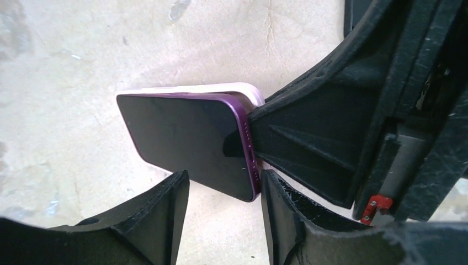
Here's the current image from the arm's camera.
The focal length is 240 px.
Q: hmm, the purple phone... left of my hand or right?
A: left
